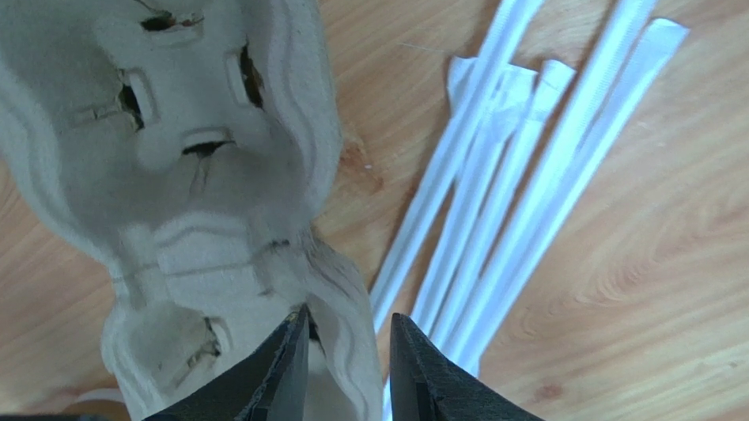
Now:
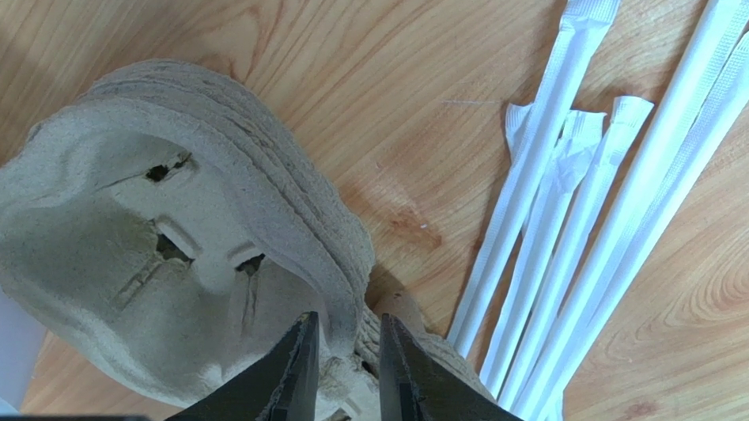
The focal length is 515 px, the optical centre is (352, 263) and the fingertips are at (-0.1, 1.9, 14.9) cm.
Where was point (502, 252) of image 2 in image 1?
[433, 203]
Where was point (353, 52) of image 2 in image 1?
out of view
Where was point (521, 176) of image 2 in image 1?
[459, 126]
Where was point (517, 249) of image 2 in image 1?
[449, 201]
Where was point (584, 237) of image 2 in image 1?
[508, 195]
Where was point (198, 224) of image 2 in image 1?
[169, 91]
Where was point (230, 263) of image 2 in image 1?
[182, 143]
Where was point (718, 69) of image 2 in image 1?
[627, 49]
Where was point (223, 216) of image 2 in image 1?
[199, 93]
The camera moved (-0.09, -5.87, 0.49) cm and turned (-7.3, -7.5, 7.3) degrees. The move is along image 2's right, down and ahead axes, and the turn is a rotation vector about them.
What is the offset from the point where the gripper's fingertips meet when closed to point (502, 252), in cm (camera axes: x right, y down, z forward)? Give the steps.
In image 1: (433, 203)
Lens distortion: small
Without the rotation = (433, 203) rotated by (7.3, 7.5, -7.3) degrees = (494, 117)
Disparity in y = 117 - 252 = -135 px
Pixels from centre = 117 - 263 = -146 px
Depth = (focal length × move down - pixels from centre × move ahead) / disparity = (515 × (-5.87) - (-146) × 0.49) / (-135) = (-3023.05 - (-71.54)) / (-135) = -2951.51 / (-135) = 21.9 cm
Right of the camera = (x - centre x) × depth / focal length = (502 - 352) × 21.9 / 515 = 6.4 cm
Down from the camera = (y - centre y) × depth / focal length = (252 - 263) × 21.9 / 515 = -0.5 cm
From the fingertips = (right, down, depth) - fingertips = (6.4, -0.5, 21.9) - (-0.1, 1.9, 14.9) = (6.5, -2.4, 7.0) cm
Would closing now pinch that exact spot? no
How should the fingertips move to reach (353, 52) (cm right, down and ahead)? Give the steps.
In image 1: out of view, so can't triangulate
Depth by eye ≈ 17.8 cm
Right of the camera = (x - centre x) × depth / focal length = (353 - 352) × 17.8 / 515 = 0.0 cm
Down from the camera = (y - centre y) × depth / focal length = (52 - 263) × 17.8 / 515 = -7.3 cm
From the fingertips = (right, down, depth) - fingertips = (0.0, -7.3, 17.8) - (-0.1, 1.9, 14.9) = (0.1, -9.2, 2.9) cm
Would closing now pinch that exact spot? no
